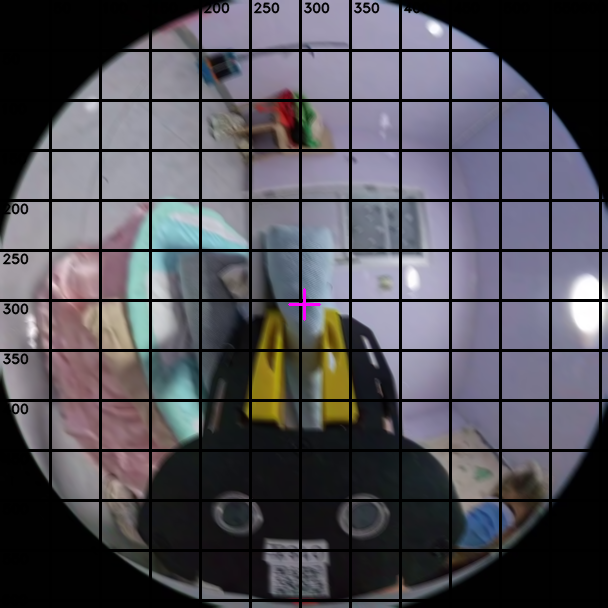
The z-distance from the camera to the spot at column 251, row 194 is six feet.
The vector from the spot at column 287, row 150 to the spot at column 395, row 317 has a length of eight feet.
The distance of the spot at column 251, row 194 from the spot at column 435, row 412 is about fifteen feet.
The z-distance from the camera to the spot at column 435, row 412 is eight feet.
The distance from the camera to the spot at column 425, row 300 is seven feet.
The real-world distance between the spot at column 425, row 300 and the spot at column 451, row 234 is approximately four feet.
